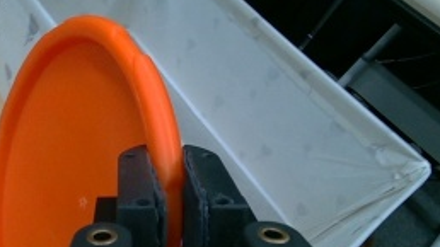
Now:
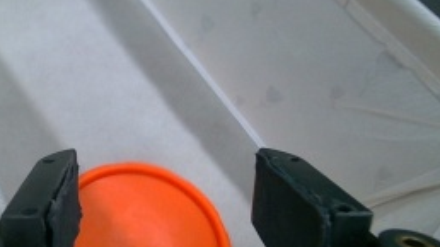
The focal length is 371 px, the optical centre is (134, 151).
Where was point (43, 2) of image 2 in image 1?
hidden
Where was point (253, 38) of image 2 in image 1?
[251, 111]
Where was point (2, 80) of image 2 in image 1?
hidden
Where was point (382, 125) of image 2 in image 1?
[337, 167]
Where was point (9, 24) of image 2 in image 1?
hidden
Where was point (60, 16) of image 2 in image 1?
hidden
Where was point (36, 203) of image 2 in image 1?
on the gripper
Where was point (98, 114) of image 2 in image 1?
hidden
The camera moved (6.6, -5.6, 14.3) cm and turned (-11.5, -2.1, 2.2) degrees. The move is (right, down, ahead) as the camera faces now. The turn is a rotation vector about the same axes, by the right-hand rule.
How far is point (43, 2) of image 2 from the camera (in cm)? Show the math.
Match in image 1: hidden, so can't triangulate
Depth ≈ 39.8 cm
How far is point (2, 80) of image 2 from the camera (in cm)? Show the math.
Match in image 1: hidden, so can't triangulate
Depth ≈ 34.7 cm
